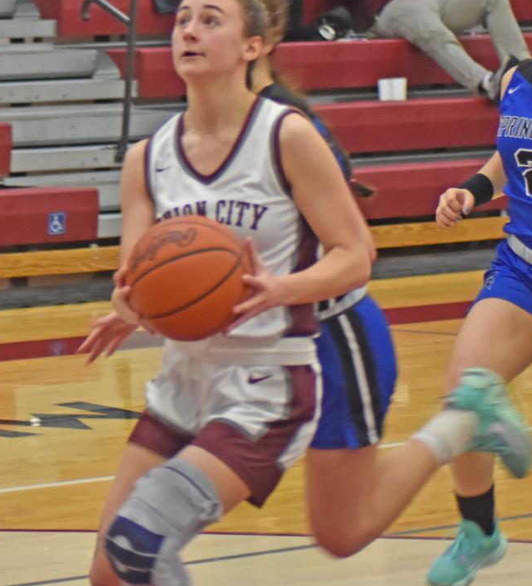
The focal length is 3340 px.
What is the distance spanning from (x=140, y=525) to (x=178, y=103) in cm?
1507

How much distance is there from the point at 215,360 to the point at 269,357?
10 centimetres

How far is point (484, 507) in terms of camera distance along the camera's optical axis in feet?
25.2

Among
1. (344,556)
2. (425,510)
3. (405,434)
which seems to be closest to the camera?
(344,556)

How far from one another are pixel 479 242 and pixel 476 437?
13780mm

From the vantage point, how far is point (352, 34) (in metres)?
21.1

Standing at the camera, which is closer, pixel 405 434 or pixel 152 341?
pixel 405 434

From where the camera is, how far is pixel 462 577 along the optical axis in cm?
749

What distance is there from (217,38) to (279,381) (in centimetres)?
65

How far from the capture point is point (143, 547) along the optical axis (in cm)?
549

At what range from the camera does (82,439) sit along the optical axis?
37.2 feet

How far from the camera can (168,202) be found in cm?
620

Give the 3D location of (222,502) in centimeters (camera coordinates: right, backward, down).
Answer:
(-7, -570, 36)

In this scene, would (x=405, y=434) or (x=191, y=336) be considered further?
(x=405, y=434)

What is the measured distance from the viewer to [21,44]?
20.1 metres

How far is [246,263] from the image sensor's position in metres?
5.78

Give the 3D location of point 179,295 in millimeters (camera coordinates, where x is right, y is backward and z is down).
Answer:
(-147, -5704, 5)

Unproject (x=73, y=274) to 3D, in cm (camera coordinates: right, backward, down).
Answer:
(-106, -1846, -10)

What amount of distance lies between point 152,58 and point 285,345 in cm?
1385

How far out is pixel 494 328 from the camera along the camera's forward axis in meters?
7.57

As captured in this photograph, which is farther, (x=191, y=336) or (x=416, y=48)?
(x=416, y=48)

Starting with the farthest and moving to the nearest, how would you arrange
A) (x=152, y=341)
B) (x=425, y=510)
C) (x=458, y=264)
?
(x=458, y=264), (x=152, y=341), (x=425, y=510)

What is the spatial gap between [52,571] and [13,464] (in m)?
2.52
